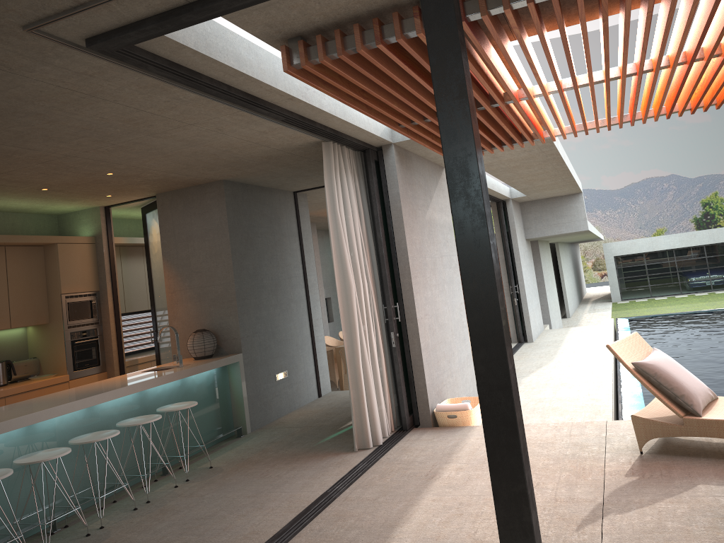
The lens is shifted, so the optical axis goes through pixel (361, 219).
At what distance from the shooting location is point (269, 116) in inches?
191

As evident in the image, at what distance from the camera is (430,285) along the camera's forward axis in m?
7.11

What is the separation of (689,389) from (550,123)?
9.30 feet

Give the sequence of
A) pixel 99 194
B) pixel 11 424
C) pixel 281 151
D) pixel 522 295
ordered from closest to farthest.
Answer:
pixel 11 424
pixel 281 151
pixel 99 194
pixel 522 295

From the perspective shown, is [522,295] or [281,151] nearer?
[281,151]

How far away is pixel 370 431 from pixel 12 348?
4.58 metres

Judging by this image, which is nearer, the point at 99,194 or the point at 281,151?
the point at 281,151

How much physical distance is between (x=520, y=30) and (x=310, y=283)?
247 inches

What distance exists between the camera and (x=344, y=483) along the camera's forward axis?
4924 millimetres

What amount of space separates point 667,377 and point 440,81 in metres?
3.55

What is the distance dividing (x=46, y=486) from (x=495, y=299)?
4.29 meters

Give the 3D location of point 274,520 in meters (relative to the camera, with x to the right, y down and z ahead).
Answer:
(-0.60, 2.08, 4.31)

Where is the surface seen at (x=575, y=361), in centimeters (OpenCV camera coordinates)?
(370, 247, 1081)

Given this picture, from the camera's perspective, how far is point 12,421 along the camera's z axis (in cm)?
447

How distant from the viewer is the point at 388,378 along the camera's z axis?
6.46 metres

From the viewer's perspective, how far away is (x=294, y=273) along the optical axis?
28.6ft

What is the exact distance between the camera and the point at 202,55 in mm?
3597

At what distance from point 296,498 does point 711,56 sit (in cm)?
434

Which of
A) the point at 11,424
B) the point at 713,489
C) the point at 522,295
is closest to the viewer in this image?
the point at 713,489

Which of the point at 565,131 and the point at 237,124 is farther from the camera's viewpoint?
the point at 565,131

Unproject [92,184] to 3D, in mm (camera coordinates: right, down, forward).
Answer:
(-2913, -369, 6748)

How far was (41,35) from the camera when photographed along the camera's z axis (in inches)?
120

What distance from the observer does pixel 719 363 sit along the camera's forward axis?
30.0 ft
